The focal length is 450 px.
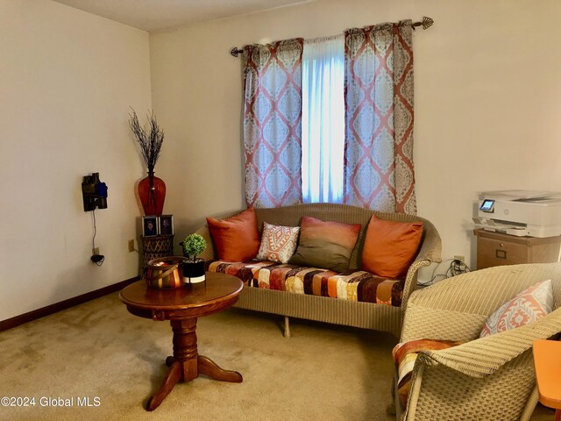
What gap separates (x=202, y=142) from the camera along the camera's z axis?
445cm

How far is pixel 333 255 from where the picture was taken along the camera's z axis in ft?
10.8

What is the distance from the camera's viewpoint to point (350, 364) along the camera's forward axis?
8.98 feet

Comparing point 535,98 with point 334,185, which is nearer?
point 535,98

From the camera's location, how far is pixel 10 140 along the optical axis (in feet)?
11.2

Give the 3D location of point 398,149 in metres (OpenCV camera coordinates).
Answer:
(0.92, -0.48, 3.48)

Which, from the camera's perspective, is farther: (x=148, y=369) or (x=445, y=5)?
(x=445, y=5)

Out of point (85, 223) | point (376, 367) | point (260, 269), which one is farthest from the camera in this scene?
point (85, 223)

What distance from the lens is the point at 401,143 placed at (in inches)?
137

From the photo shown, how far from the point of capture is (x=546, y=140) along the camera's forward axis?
3059 millimetres

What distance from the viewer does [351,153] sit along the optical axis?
145 inches

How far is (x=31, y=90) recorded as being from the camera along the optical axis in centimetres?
354

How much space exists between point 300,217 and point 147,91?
2.22 meters

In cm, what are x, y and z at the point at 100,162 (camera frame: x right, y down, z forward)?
(-168, -45, 415)

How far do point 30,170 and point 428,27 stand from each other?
10.8ft

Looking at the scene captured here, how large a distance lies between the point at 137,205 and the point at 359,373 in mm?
2975

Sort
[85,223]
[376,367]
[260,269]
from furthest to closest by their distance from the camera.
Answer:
[85,223] > [260,269] > [376,367]

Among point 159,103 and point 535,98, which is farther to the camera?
point 159,103

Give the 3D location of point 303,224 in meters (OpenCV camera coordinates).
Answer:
(0.19, 0.12, 3.59)

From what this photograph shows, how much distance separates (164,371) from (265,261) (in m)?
1.18

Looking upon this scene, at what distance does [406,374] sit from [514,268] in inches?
31.5

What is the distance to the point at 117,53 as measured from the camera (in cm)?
430

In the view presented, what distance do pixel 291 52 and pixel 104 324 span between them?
2715 millimetres
